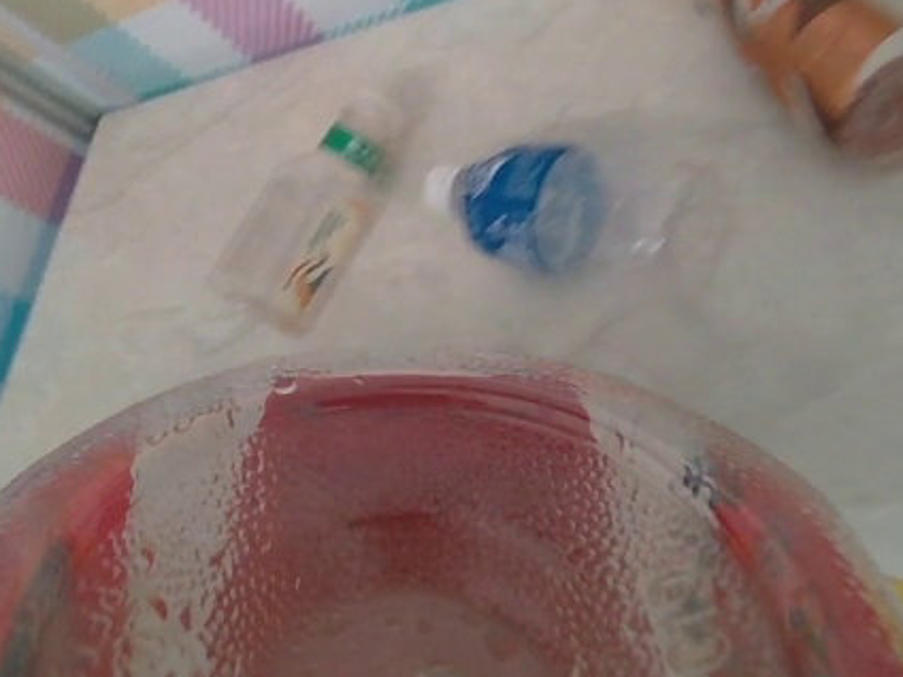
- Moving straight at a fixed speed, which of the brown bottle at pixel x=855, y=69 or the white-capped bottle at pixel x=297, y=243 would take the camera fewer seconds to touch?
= the brown bottle
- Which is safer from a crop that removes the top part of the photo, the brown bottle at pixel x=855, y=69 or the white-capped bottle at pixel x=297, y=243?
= the white-capped bottle
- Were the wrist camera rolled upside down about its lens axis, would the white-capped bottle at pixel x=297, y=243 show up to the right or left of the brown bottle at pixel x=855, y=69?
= right
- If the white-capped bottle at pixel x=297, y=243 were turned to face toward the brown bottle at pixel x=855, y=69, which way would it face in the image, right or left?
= right
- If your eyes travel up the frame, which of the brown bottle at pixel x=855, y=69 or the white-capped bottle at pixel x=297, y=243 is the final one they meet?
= the brown bottle
